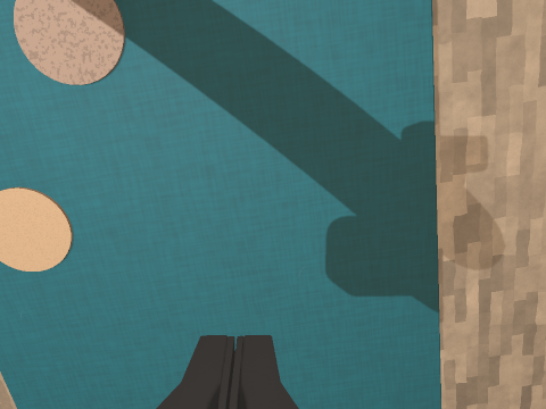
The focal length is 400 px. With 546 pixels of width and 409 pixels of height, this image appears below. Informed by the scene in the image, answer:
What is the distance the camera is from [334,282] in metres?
0.45

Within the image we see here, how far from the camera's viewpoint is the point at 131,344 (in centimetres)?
46.8

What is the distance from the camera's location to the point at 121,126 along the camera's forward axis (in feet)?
1.27

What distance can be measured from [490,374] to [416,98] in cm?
124.5

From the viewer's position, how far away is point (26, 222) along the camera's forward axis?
1.348 ft

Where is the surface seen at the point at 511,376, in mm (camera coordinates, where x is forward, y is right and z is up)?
(1300, 767, -555)

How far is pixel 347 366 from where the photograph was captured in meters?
0.49

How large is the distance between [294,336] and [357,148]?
0.23 m

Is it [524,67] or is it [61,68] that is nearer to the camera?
[61,68]

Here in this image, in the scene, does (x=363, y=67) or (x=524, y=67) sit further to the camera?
(x=524, y=67)

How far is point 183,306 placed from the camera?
1.490 feet

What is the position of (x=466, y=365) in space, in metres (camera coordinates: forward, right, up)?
(1.279, 0.615, -0.511)

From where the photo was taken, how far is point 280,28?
0.37 m

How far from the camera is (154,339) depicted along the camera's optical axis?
467 millimetres

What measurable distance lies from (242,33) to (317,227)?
20.7 cm

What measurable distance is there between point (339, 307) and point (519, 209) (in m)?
0.90
